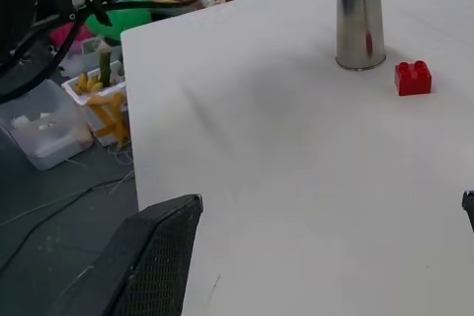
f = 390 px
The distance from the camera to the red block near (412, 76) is 0.37 m.
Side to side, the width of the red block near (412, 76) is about 0.03 m.
